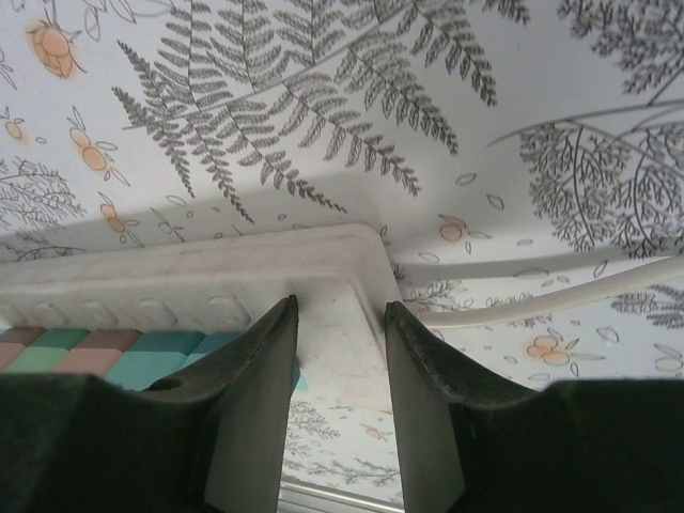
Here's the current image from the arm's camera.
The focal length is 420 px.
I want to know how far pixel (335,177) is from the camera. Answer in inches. Looks like 5.9 inches.
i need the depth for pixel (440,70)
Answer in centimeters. Somewhere near 11.6 centimeters.
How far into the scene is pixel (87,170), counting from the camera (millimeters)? Around 191 millimeters.
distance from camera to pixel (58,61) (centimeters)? Depth: 15.7 centimeters.
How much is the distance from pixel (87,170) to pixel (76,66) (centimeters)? 5.0 centimeters
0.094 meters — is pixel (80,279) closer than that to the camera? no
